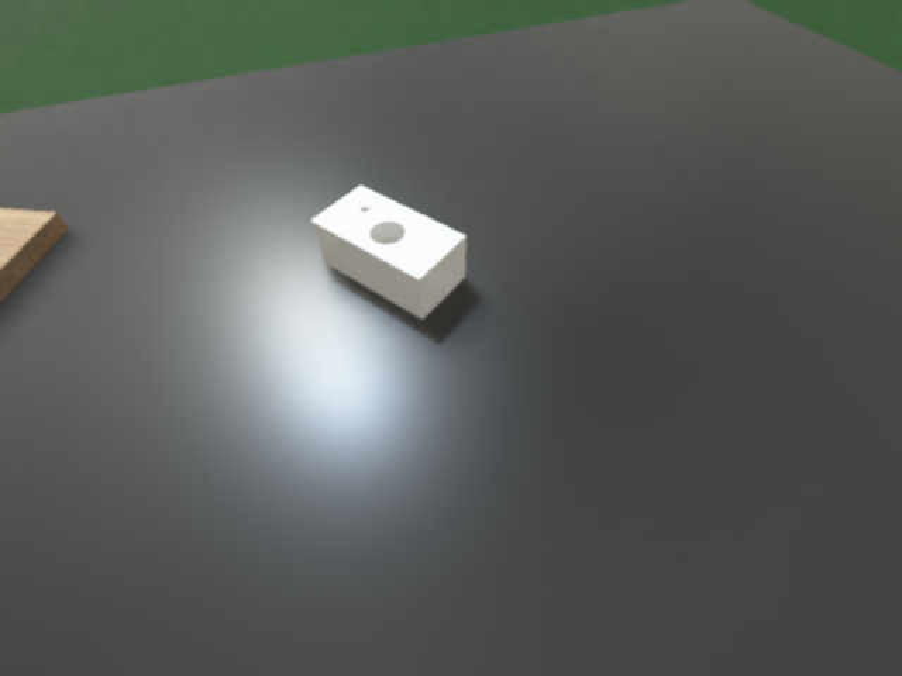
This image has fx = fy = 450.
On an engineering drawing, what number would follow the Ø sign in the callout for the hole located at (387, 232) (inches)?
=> 0.8 inches.
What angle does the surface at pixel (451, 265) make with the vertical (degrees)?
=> 0°.
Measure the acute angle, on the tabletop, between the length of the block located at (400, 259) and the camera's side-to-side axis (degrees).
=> 36°.
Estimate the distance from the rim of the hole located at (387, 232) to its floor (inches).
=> 0.5 inches.
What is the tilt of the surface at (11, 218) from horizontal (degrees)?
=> 0°.
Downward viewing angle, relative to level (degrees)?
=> 53°.
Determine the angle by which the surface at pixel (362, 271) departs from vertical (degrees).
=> 0°.
